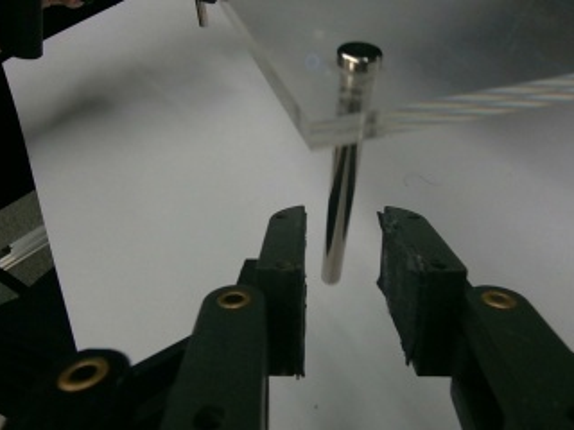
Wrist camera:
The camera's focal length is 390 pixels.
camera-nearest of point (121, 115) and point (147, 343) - point (147, 343)
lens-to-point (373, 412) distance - 4.7 inches
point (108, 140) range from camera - 10.5 inches
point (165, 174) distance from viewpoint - 8.9 inches
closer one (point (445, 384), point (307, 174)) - point (445, 384)
